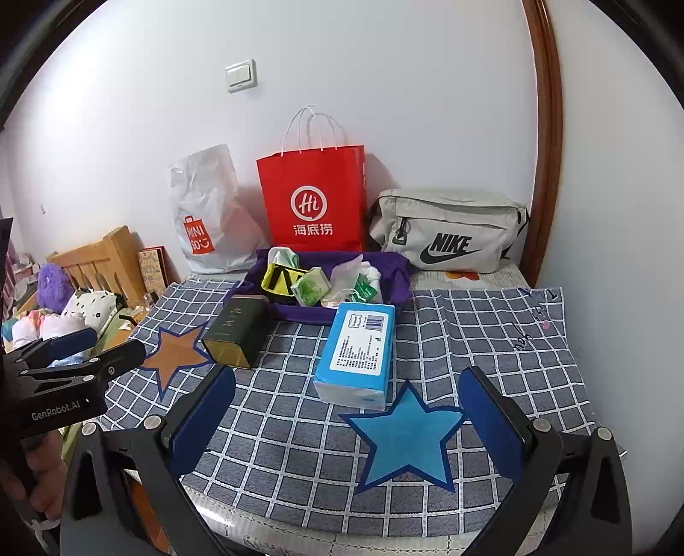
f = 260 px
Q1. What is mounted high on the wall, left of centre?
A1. Switch

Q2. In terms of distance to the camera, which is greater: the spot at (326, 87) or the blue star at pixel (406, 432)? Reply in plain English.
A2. the spot at (326, 87)

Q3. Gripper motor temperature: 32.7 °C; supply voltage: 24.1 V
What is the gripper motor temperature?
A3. The gripper motor temperature is 32.7 °C.

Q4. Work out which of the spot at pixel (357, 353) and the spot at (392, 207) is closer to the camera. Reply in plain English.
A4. I'd say the spot at pixel (357, 353).

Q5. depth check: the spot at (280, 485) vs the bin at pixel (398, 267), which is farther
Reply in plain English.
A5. The bin at pixel (398, 267) is further away.

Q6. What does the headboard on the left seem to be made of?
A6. Light brown wood

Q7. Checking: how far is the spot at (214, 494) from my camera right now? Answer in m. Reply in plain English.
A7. It's roughly 0.218 m from the lens.

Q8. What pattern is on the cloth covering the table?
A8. Checked

